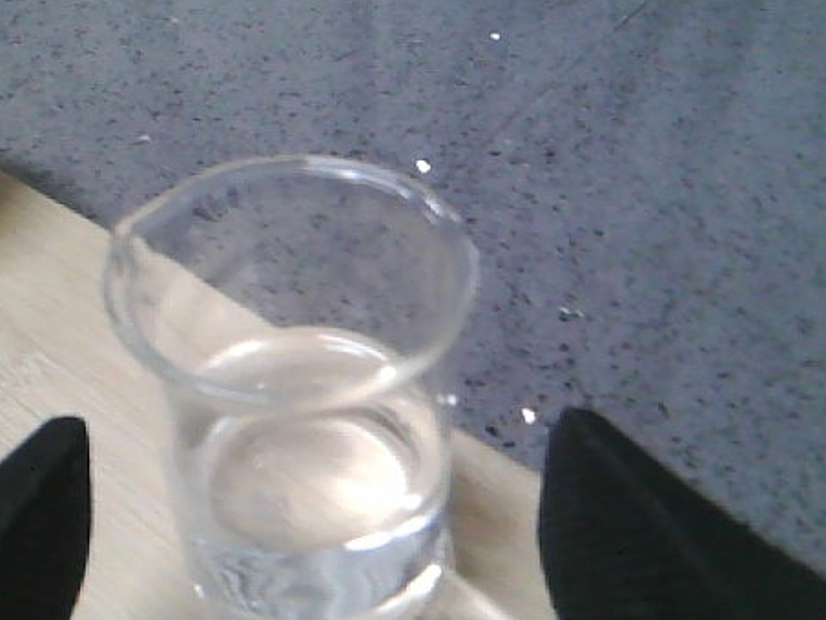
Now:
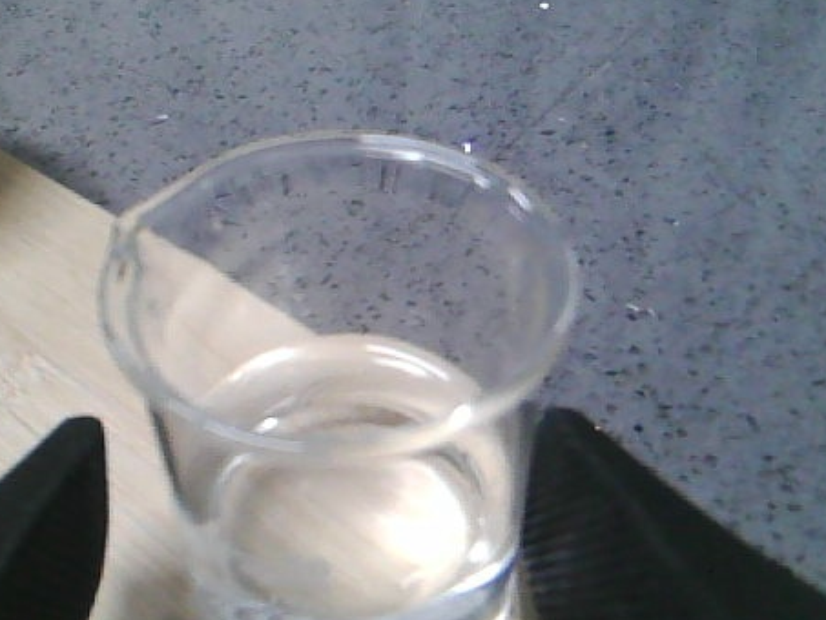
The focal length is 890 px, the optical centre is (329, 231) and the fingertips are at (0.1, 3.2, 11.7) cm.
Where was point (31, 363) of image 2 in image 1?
[33, 358]
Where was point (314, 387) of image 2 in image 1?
[281, 373]
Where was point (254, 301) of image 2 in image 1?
[228, 303]
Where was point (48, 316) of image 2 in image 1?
[46, 317]
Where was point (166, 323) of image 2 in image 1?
[156, 317]
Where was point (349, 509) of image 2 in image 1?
[310, 479]
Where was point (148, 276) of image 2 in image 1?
[141, 275]
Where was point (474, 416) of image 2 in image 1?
[397, 376]
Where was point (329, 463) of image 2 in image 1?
[290, 418]
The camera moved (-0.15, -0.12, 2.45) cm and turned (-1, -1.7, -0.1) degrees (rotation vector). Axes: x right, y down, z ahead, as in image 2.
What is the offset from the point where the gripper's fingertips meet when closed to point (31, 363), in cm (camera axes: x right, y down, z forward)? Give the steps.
Same point in image 1: (33, 358)
Lens distortion: small
With the camera's turn undone = (33, 358) rotated by (1, 1.7, 0.1) degrees = (62, 341)
Shift in x = 62 − 31 = 31 px
Pixels from centre = 62 − 329 = -267 px
Depth = (focal length × move right − pixels from centre × move ahead) / shift = (890 × (-0.15) − (-267) × 2.45) / 31 = (-133.5 − (-654.15)) / 31 = 520.65 / 31 = 16.8 cm
Right of the camera = (x − centre x) × depth / focal length = (31 − 329) × 16.8 / 890 = -5.6 cm
Down from the camera = (y − centre y) × depth / focal length = (363 − 231) × 16.8 / 890 = 2.5 cm
From the fingertips = (right, down, depth) − fingertips = (-5.6, 2.5, 16.8) − (0.1, 3.2, 11.7) = (-5.7, -0.7, 5.1) cm
Would the fingertips close on that exact spot? no
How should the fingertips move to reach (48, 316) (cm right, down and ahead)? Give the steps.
Same point in image 1: (46, 317)
Lens distortion: small
With the camera's turn undone = (46, 317) rotated by (1, 1.7, 0.1) degrees = (75, 300)
Shift in x = 75 − 48 = 27 px
Pixels from centre = 75 − 329 = -254 px
Depth = (focal length × move right − pixels from centre × move ahead) / shift = (890 × (-0.15) − (-254) × 2.45) / 27 = (-133.5 − (-622.3)) / 27 = 488.8 / 27 = 18.1 cm
Right of the camera = (x − centre x) × depth / focal length = (48 − 329) × 18.1 / 890 = -5.7 cm
Down from the camera = (y − centre y) × depth / focal length = (316 − 231) × 18.1 / 890 = 1.7 cm
From the fingertips = (right, down, depth) − fingertips = (-5.7, 1.7, 18.1) − (0.1, 3.2, 11.7) = (-5.8, -1.5, 6.4) cm
Would the fingertips close on that exact spot? no
